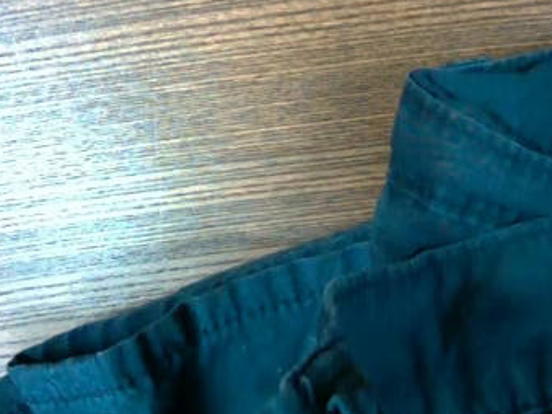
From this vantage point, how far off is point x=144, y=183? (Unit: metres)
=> 0.15 m
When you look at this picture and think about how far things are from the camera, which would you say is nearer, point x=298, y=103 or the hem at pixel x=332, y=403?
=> The hem at pixel x=332, y=403
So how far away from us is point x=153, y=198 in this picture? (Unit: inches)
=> 6 in
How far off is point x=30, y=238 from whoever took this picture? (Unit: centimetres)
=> 16 cm
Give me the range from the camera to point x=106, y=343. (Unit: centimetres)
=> 14 cm
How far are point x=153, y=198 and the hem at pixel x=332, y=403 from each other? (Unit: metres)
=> 0.09 m
